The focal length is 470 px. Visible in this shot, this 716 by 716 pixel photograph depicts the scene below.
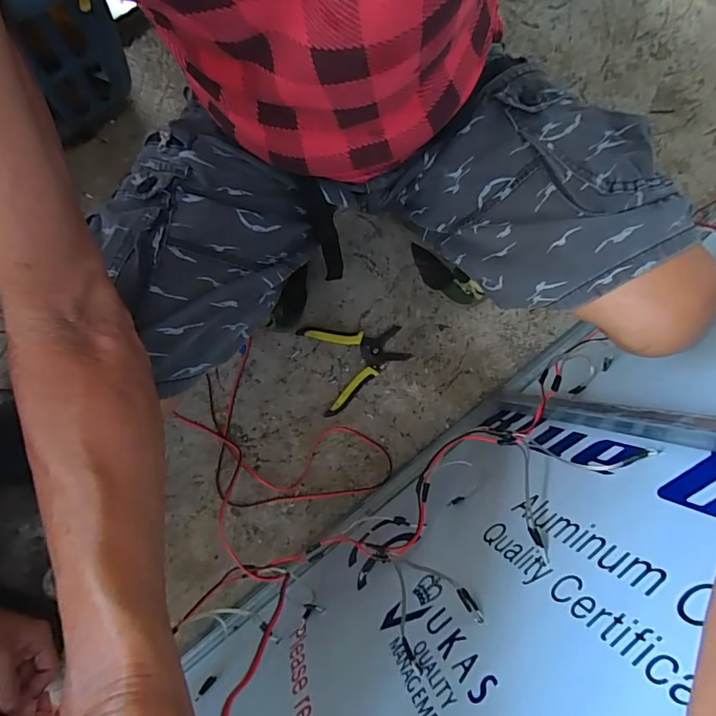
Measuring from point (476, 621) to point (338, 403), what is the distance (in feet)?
1.233

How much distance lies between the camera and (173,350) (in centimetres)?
40.1

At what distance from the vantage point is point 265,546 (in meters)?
0.650

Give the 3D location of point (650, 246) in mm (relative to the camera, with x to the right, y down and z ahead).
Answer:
(246, -94, 393)

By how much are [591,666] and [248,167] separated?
48.3cm

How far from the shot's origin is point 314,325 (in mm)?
726

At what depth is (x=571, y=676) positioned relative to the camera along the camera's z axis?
282 mm

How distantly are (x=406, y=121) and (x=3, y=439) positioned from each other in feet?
2.299

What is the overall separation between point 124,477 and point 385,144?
1.129ft

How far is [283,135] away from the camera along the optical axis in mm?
410

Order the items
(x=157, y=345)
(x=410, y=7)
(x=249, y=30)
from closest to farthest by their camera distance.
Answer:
(x=410, y=7) < (x=249, y=30) < (x=157, y=345)

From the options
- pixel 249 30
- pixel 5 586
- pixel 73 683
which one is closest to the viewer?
pixel 73 683

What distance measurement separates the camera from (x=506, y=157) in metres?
0.452

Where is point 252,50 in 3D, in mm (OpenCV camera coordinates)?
(-71, -207, 316)

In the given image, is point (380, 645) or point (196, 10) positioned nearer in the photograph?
point (196, 10)

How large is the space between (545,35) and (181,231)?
83.8 cm

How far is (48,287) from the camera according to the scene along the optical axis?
0.931ft

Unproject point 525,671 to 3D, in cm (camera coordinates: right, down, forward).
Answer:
(10.8, 20.3, 30.3)

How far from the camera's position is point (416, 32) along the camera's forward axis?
0.286m

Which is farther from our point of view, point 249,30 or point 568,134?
point 568,134

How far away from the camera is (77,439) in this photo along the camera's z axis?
0.273 meters

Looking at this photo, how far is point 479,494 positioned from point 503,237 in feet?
0.902

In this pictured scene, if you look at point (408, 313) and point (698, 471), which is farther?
point (408, 313)
